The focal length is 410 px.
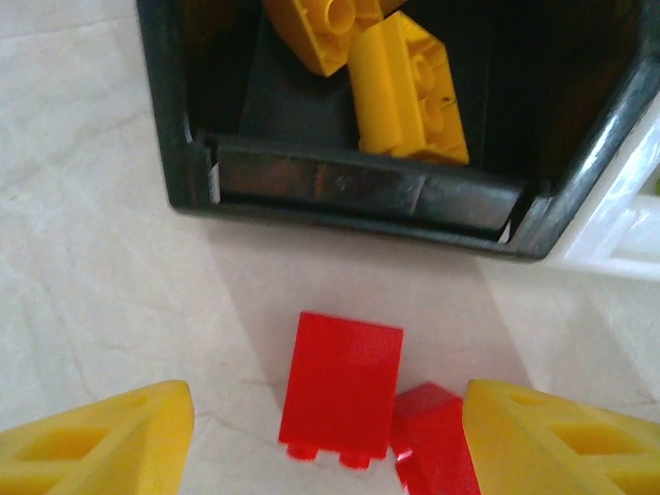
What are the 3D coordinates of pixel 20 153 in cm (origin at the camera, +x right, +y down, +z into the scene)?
(-11.8, -3.7, 15.5)

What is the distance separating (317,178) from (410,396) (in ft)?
0.263

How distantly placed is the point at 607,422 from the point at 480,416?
23 millimetres

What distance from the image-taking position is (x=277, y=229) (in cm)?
15.6

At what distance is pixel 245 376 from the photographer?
14.7cm

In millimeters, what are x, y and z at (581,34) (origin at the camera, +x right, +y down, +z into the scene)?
(70, -59, 110)

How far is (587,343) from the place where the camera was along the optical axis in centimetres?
15.5

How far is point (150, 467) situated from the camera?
7.2cm

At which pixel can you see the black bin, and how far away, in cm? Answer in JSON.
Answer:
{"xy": [340, 196], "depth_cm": 12.2}

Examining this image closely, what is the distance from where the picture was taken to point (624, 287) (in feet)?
0.523

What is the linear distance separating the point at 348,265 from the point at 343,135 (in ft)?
0.170

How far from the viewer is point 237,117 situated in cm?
15.3

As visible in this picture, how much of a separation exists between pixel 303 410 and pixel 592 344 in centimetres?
11.7

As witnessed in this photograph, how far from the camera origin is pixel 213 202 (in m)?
0.122

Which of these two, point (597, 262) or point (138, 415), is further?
point (597, 262)

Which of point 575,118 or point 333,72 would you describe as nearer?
point 575,118

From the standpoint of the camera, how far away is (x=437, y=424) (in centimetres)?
11.7

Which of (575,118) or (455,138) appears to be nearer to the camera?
(575,118)
